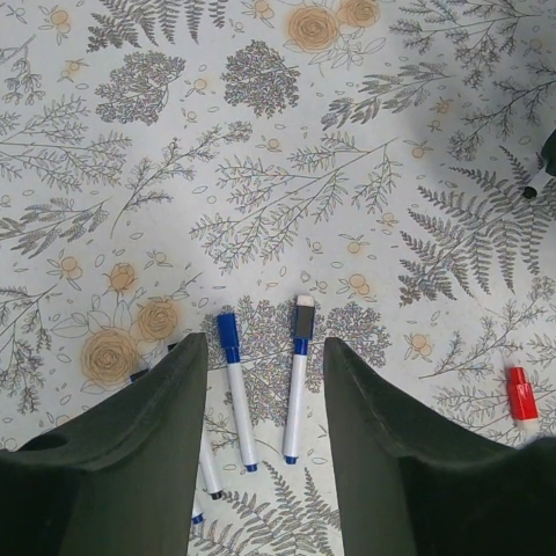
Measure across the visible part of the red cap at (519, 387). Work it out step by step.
Physical size ≈ 3.4 cm
Edge pixels: (515, 368), (526, 419)
Apparent size = √((526 − 515)² + (419 − 368)²) = 52 px
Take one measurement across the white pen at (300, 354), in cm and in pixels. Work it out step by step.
Physical size ≈ 11.1 cm
Edge pixels: (291, 464), (306, 295)
Apparent size = √((306 − 291)² + (464 − 295)²) = 170 px
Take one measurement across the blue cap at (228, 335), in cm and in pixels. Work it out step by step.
Physical size ≈ 3.4 cm
Edge pixels: (225, 313), (232, 363)
Apparent size = √((232 − 225)² + (363 − 313)²) = 50 px
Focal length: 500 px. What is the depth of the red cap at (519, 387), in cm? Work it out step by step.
Depth = focal length × physical size / apparent size = 500 × 3.4 / 52 = 32.7 cm
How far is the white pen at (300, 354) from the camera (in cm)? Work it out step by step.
Depth = focal length × physical size / apparent size = 500 × 11.1 / 170 = 32.6 cm
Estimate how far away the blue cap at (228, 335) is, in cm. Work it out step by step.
Depth = focal length × physical size / apparent size = 500 × 3.4 / 50 = 34.0 cm
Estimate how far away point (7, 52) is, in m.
0.371
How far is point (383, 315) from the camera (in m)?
0.349
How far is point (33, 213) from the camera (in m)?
0.352
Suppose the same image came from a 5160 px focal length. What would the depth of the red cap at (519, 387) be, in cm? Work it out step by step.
Depth = focal length × physical size / apparent size = 5160 × 3.4 / 52 = 337.4 cm
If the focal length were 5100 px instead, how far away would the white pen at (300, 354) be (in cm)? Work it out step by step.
Depth = focal length × physical size / apparent size = 5100 × 11.1 / 170 = 333.0 cm
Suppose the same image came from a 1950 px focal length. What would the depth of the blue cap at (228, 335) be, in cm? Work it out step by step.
Depth = focal length × physical size / apparent size = 1950 × 3.4 / 50 = 132.6 cm
